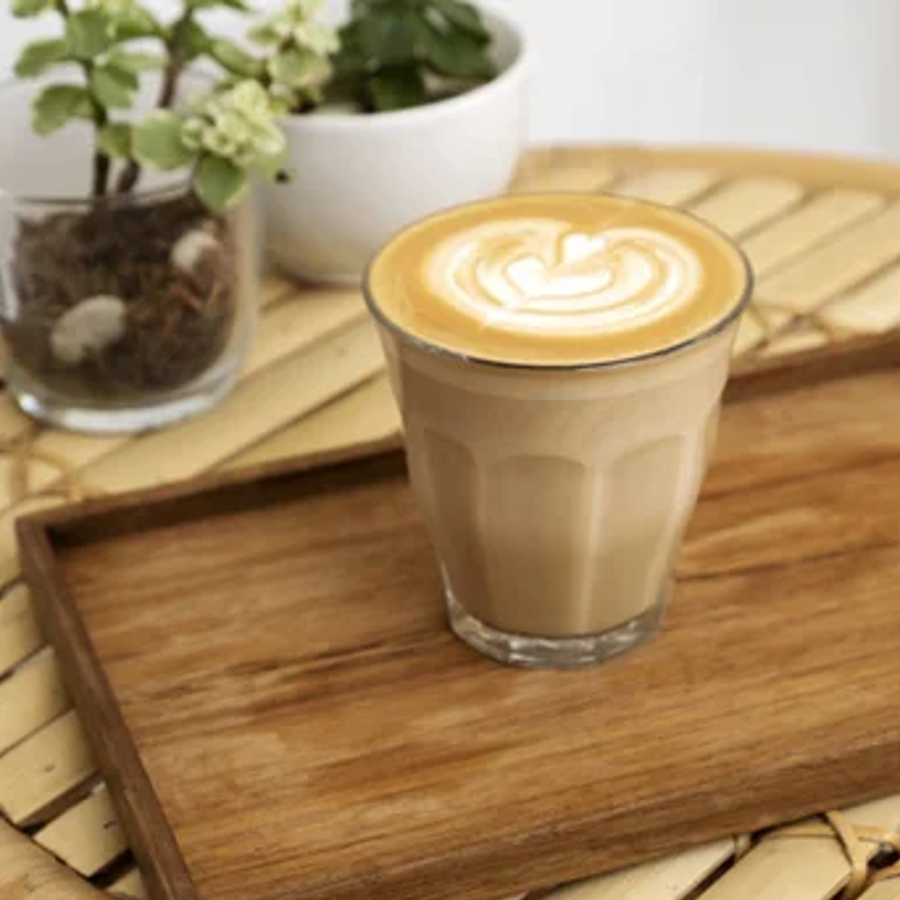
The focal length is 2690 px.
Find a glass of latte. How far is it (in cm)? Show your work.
Position in the image: (559, 406)
Edge pixels: (553, 664), (564, 196)
Apparent size = √((564 − 553)² + (664 − 196)²) = 468 px
Actual size ≈ 10.4 cm
Distance = focal length × actual size ÷ apparent size = 2690 × 10.4 ÷ 468 = 59.8 cm
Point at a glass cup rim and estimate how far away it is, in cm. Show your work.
Position in the image: (561, 369)
Edge pixels: (367, 301), (751, 285)
Apparent size = √((751 − 367)² + (301 − 285)²) = 384 px
Actual size ≈ 8.4 cm
Distance = focal length × actual size ÷ apparent size = 2690 × 8.4 ÷ 384 = 58.8 cm
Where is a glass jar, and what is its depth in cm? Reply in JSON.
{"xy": [80, 272], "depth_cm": 70.8}
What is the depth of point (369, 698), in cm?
61.6
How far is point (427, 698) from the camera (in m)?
0.616
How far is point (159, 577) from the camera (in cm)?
66.0
